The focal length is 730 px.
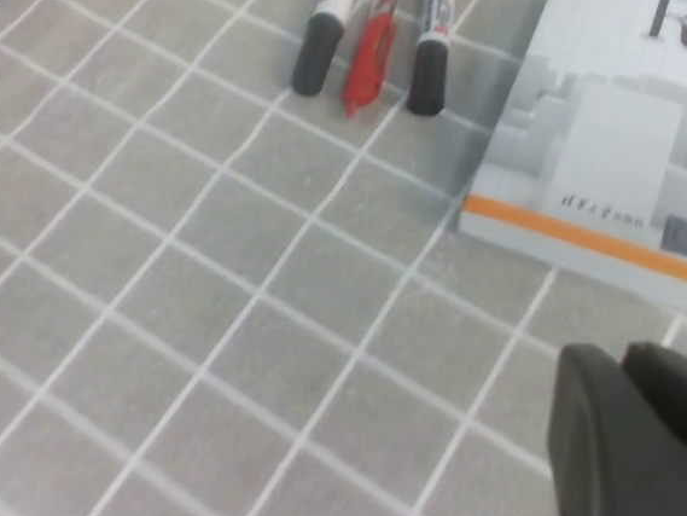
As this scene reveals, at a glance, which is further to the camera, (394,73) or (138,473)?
(394,73)

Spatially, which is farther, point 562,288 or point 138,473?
point 562,288

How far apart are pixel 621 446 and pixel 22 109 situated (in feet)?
1.073

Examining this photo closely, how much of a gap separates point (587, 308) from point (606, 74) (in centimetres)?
10.0

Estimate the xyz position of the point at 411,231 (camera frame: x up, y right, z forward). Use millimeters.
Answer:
(11, 28, 304)

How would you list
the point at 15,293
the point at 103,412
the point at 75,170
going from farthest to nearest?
1. the point at 75,170
2. the point at 15,293
3. the point at 103,412

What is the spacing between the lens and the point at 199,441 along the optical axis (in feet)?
0.886

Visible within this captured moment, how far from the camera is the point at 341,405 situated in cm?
27.3

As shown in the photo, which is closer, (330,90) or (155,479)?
(155,479)

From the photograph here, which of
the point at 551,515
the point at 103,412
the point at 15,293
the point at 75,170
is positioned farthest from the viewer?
the point at 75,170

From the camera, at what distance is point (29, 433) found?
0.902ft

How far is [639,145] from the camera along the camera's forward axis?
292mm

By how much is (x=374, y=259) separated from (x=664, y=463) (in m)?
0.217

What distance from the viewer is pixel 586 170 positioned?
289 millimetres

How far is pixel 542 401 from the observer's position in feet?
0.886

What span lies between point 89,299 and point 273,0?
17.2 cm

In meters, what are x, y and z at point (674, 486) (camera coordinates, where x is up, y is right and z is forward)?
(-0.025, 0.036, 0.081)

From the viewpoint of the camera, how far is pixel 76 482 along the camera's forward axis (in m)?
0.266

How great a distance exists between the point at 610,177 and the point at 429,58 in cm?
9.7

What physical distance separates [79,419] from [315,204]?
0.418ft

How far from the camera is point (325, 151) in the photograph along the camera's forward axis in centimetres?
32.3

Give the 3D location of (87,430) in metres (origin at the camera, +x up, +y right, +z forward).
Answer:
(-0.065, -0.096, 0.274)

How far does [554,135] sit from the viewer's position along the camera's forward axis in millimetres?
297
